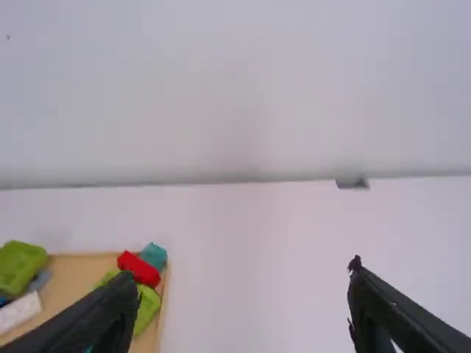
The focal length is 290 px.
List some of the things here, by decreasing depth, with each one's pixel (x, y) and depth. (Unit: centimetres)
1. gray plastic part: [359, 183]; 60.9 cm
2. brown tray: [73, 276]; 43.1 cm
3. teal block: [154, 255]; 42.8 cm
4. green block: [20, 262]; 40.2 cm
5. white block: [26, 307]; 38.5 cm

